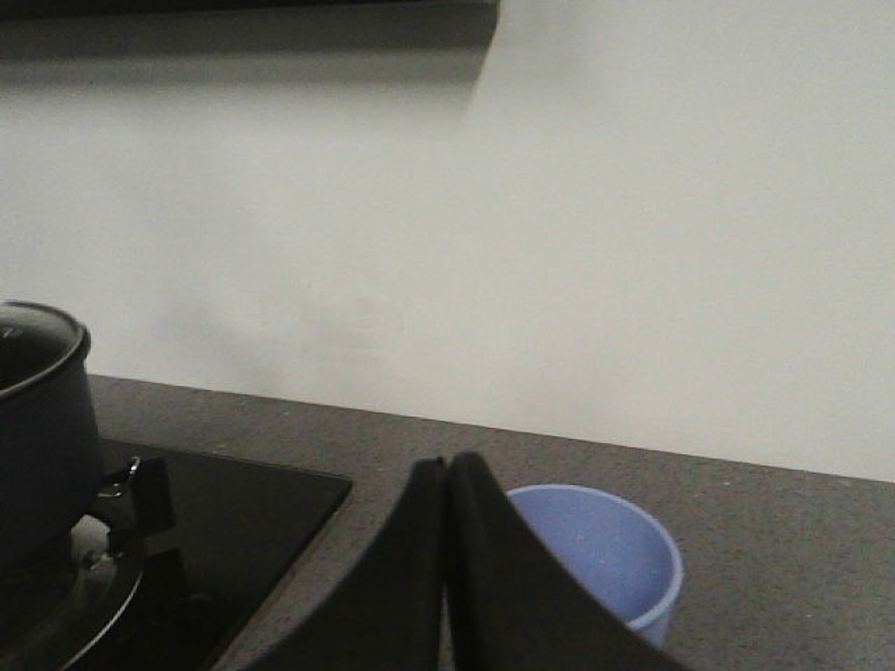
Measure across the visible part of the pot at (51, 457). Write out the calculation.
Physical span: about 12.6 cm
Edges: (51, 308), (51, 540)
Apparent span = 540 - 308 = 232 px
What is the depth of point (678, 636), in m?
0.35
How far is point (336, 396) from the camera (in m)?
0.60
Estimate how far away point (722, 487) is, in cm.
46.8
